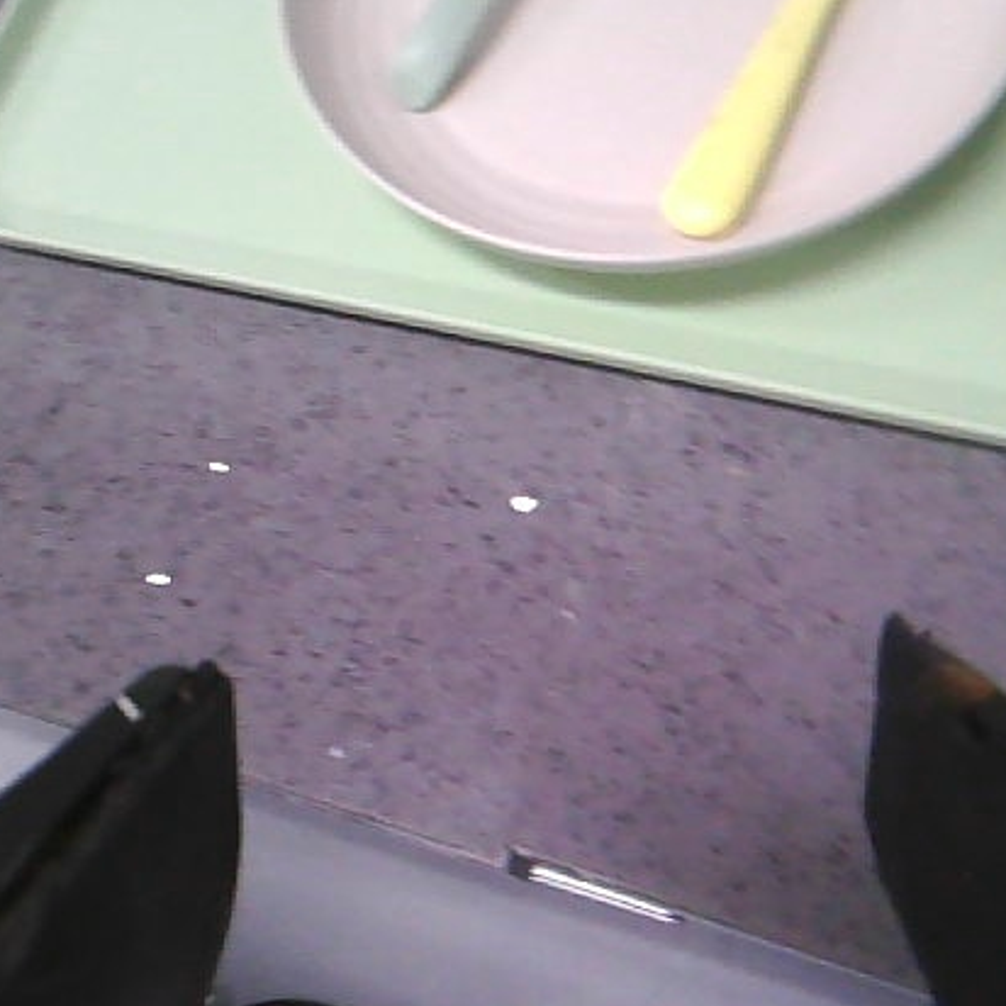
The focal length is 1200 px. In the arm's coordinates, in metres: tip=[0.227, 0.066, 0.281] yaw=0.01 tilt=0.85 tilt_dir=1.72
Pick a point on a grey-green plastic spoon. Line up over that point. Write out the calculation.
Grey-green plastic spoon: pixel (449, 47)
Going straight down, the gripper lands at: (683, 919)
Offset right in the image ≈ -0.050 m
Offset up in the image ≈ 0.253 m
Image right, in the arm's axes = (cos(yaw), sin(yaw)) = (cos(0.01), sin(0.01)) = (1.000, 0.010)
Image up, in the arm's axes = (-sin(yaw), cos(yaw)) = (-0.010, 1.000)
Move = offset right × image right + offset up × image up = -0.050 × (1.000, 0.010) + 0.253 × (-0.010, 1.000) = (-0.053, 0.253) m
Target = tip + move = (0.227, 0.066) + (-0.053, 0.253) = (0.174, 0.319) m
Length of the move = √((-0.053)² + 0.253²) = 0.258 m
Already lined up (within 0.02 m)? 0.258 ≥ 0.02, so no
